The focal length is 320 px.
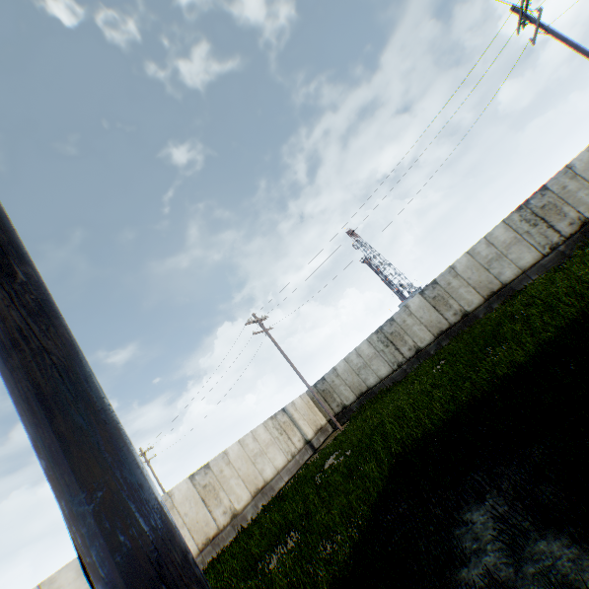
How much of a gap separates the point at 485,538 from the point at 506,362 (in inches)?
226

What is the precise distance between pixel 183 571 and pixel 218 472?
18.5 meters

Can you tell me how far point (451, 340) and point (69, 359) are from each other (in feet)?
66.7

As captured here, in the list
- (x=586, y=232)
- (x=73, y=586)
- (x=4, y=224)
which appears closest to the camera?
(x=4, y=224)

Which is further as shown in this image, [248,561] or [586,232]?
[586,232]

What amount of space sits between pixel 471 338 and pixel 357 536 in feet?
37.2

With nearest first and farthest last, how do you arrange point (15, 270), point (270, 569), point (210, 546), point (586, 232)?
point (15, 270), point (270, 569), point (210, 546), point (586, 232)

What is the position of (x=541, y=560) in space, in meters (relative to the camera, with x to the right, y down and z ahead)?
(2.55, 2.74, 3.15)

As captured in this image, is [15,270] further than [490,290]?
No

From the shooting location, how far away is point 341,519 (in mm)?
7617

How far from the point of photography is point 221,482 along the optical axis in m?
16.3

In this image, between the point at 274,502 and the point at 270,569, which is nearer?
the point at 270,569

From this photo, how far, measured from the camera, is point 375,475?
8.02m

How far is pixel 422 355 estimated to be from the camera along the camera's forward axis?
67.7 feet

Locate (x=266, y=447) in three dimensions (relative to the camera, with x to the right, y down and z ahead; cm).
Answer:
(-167, 960, 1962)

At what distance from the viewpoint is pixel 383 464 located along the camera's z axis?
8.35 m

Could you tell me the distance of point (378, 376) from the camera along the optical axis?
22.4 meters

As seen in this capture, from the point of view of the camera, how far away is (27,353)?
965 millimetres

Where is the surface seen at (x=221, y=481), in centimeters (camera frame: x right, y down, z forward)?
(-376, 981, 1637)

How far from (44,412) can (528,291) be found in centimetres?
1708

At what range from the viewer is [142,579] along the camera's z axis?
0.76 metres

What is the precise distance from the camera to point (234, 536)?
14899mm

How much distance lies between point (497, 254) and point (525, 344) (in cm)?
1216
